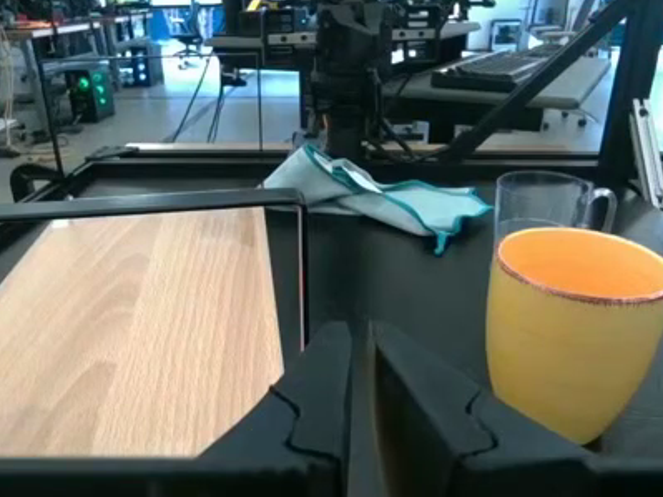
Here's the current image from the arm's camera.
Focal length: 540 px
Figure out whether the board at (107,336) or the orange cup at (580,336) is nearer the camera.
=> the orange cup
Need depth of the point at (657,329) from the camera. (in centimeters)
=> 25.8 cm
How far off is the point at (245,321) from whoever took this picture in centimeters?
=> 34.6 cm
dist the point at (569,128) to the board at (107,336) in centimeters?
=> 85.4 cm
